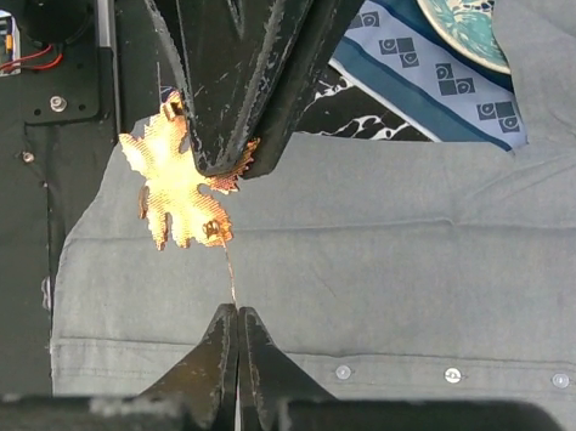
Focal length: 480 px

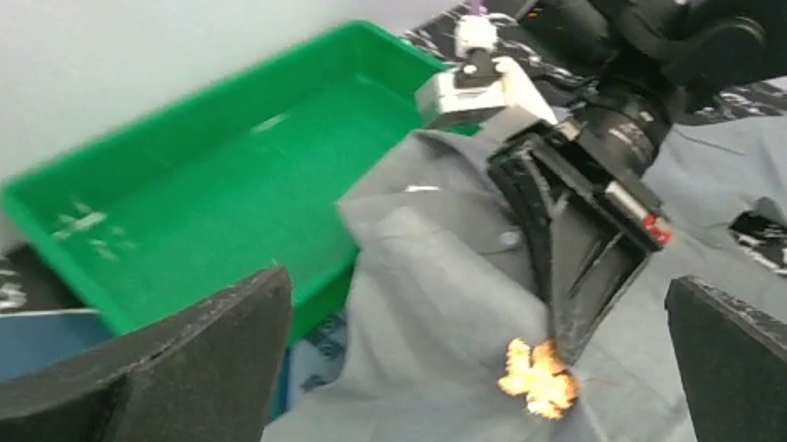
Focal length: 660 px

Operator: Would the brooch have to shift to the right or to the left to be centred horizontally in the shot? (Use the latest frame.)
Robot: left
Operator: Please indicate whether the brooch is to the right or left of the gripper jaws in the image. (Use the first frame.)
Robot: left
